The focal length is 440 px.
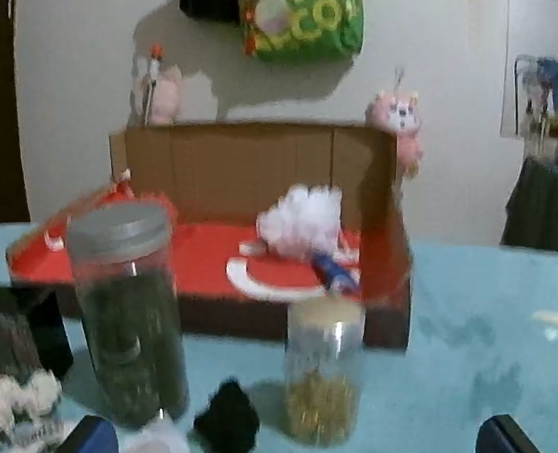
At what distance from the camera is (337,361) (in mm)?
209

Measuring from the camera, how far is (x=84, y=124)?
4.813 ft

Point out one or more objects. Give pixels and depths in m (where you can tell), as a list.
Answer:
- black pompom (227, 420): 0.214 m
- smaller jar (323, 374): 0.211 m
- red-lined cardboard box (384, 257)
- white fluffy scrunchie (7, 413): 0.207 m
- teal table (544, 392): 0.256 m
- black box (14, 331): 0.246 m

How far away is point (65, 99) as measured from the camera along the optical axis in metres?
1.45

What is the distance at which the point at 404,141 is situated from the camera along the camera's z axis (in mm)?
1214

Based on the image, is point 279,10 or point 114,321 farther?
point 279,10

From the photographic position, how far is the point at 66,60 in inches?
54.95

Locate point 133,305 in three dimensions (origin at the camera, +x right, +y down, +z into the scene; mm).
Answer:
(-73, 38, 209)

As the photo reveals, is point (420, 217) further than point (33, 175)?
No

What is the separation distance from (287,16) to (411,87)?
427 mm

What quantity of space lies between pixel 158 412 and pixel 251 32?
1.11 metres

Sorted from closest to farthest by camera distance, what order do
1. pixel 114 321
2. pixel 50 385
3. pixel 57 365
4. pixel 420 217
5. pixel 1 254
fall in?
pixel 114 321 < pixel 50 385 < pixel 57 365 < pixel 1 254 < pixel 420 217

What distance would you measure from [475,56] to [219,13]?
2.499 ft

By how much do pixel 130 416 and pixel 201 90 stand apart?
4.163 feet

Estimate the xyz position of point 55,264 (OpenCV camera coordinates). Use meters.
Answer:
(-0.233, 0.032, 0.413)

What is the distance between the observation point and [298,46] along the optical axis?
113.9 cm

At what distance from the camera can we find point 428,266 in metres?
0.47

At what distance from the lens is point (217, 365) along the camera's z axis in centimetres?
30.1
